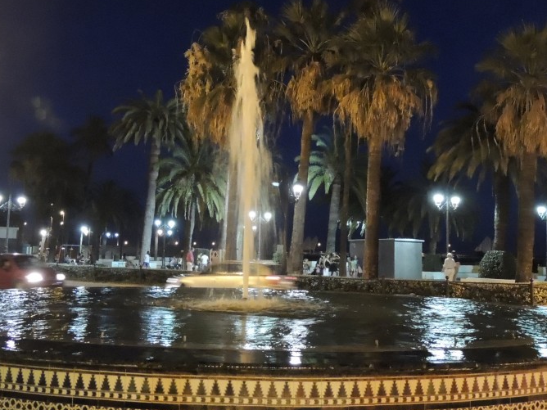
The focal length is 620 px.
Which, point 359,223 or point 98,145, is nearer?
point 98,145

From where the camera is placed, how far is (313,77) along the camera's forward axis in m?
26.0

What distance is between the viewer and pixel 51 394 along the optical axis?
5.29 metres

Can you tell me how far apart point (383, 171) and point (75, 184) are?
1083 inches

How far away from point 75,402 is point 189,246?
138ft

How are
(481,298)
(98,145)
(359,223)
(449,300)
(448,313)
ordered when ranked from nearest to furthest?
(448,313) → (449,300) → (481,298) → (98,145) → (359,223)

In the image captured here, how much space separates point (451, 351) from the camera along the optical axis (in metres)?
6.14

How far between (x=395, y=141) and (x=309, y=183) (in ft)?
84.2

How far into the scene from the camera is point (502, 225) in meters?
32.6

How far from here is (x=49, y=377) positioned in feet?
17.4

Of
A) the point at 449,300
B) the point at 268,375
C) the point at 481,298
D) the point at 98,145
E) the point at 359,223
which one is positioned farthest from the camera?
the point at 359,223

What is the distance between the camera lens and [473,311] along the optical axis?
12.5m

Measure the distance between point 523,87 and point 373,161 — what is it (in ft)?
20.0

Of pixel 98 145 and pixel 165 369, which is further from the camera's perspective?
pixel 98 145

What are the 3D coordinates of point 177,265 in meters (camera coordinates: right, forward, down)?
(-8.03, 51.13, 5.04)

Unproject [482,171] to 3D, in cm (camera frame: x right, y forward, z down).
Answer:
(1161, 3453, -187)

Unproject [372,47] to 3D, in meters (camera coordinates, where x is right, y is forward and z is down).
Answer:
(3.62, 22.66, -5.81)

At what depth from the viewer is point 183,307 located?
38.0 ft

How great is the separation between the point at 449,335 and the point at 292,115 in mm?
19845

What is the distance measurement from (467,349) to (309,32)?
22.4m

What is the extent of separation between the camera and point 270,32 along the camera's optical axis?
2812 centimetres

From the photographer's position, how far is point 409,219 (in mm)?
56032

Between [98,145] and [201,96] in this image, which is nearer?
[201,96]
